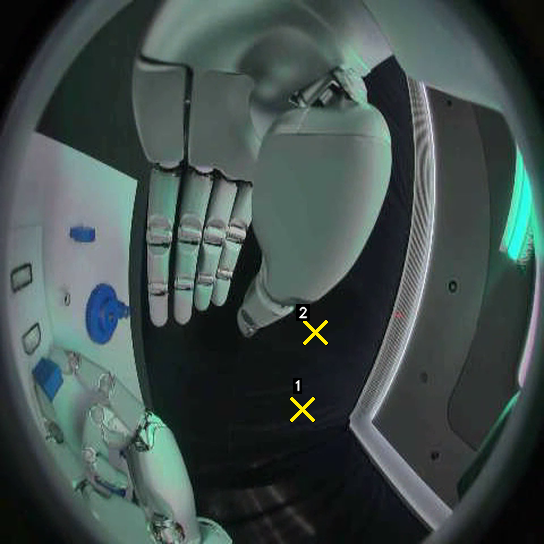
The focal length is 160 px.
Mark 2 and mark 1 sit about 49 centimeters from each other.
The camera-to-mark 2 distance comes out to 75 centimeters.
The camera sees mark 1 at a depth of 85 centimeters.
